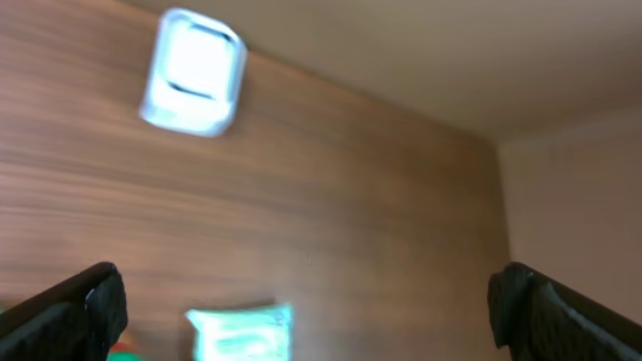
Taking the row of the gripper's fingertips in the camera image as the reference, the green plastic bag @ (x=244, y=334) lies below it.
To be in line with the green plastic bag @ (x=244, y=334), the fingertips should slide 7.9 centimetres to the left.
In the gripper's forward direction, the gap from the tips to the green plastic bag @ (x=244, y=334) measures 23.2 centimetres.
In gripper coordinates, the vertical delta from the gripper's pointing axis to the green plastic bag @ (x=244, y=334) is 31.7 centimetres down.
